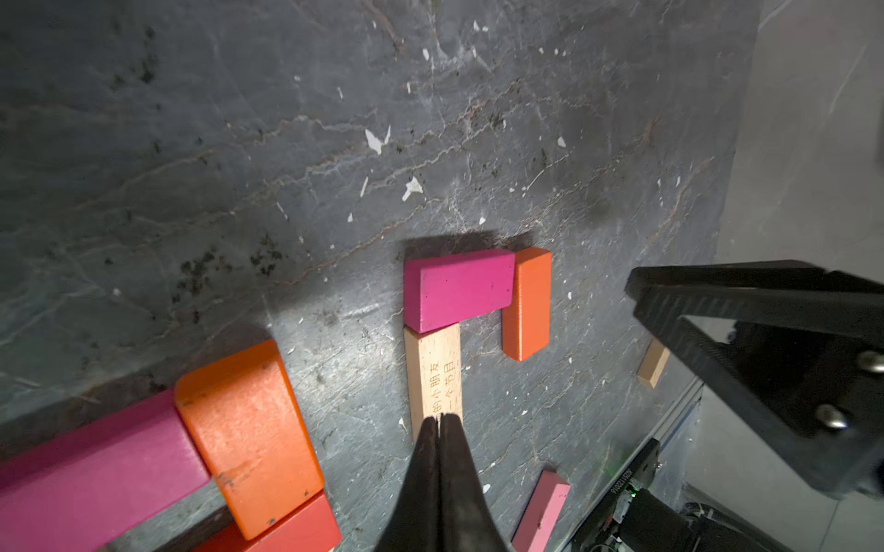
How long do you think the orange brick near <235, 399> is? Roughly is fine.
=> 6cm.
Determine the physical width of the magenta brick near <456, 286>. Roughly is fine.
=> 3cm.
Based on this photo, what's the distance between the magenta brick near <456, 286> and the orange brick near <235, 399>? Roughly is fine.
=> 9cm.
